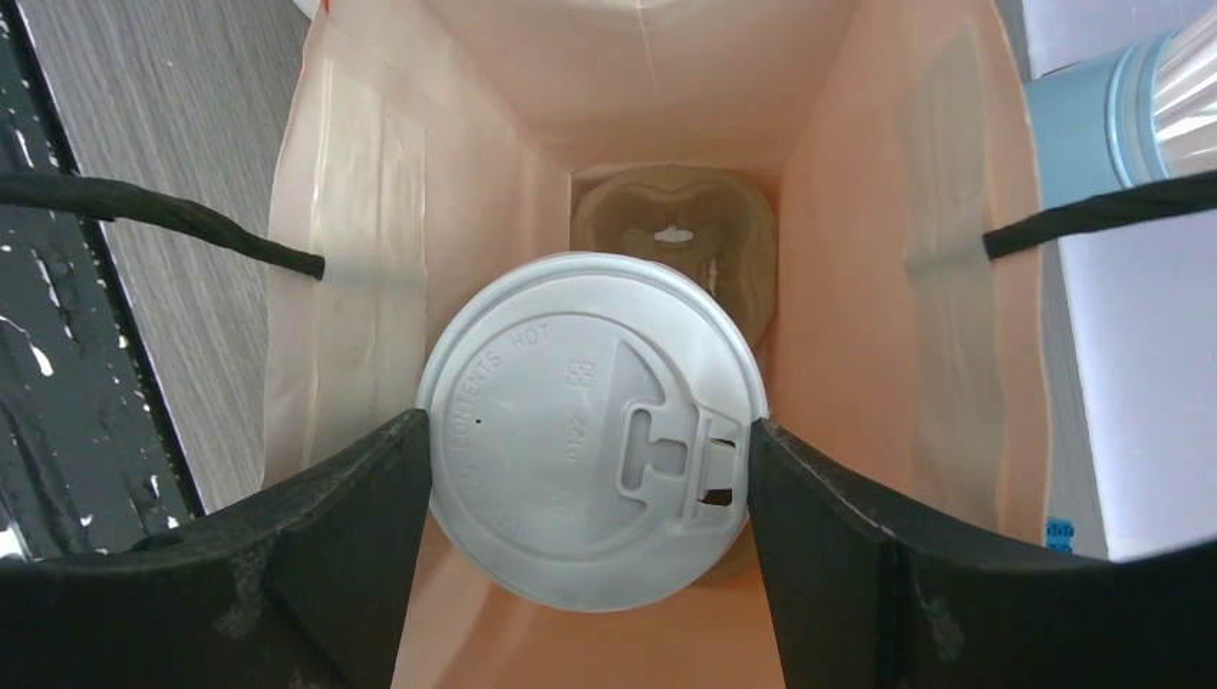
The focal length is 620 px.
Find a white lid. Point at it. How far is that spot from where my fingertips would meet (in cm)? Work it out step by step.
Where the fingertips would meet: at (588, 427), depth ≈ 14.9 cm
White lid: at (593, 391), depth ≈ 14.3 cm
Forward = object depth − fingertip depth = 14.3 − 14.9 = -0.6 cm
Right of the fingertips ≈ 0.1 cm
Down from the fingertips ≈ -0.9 cm
Distance = √(forward² + right² + down²) = √((-0.6)² + 0.1² + (-0.9)²) = 1.1 cm
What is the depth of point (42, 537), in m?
0.265
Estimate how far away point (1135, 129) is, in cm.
36.0
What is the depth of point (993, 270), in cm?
12.9
